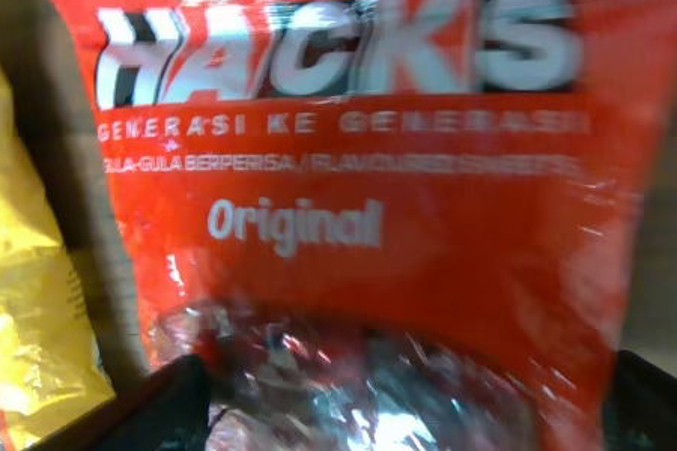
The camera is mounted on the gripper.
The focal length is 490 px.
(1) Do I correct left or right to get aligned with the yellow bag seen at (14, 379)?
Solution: Left.
